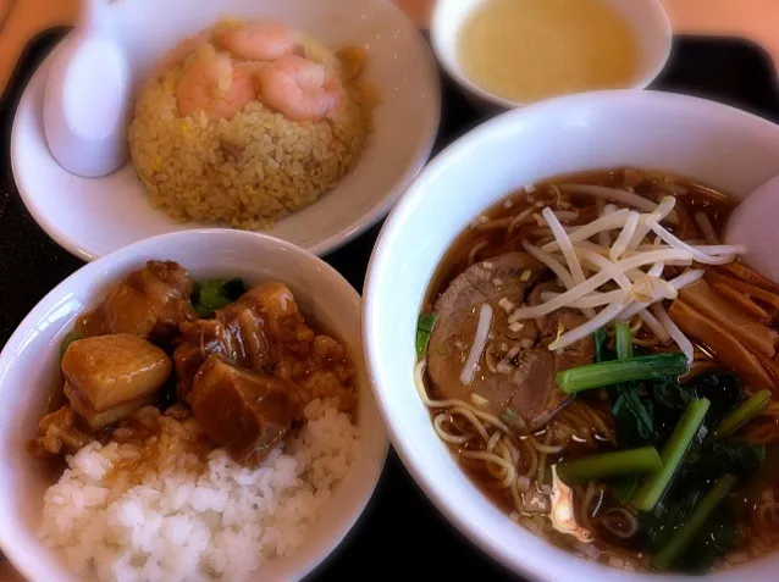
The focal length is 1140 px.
Q1. What's the real length of the cooked shrimp at column 299, row 88, longest dimension?
Options: 1.6 inches | 0.8 inches
A1. 1.6 inches

Q2. What's the actual width across the cooked shrimp at column 299, row 88?
Options: 2.2 inches | 1.6 inches | 1.1 inches
A2. 1.1 inches

Q3. Give me the longest visible dimension of the leafy green vegetable at column 620, row 371.
Options: 2.9 inches | 1.8 inches
A3. 1.8 inches

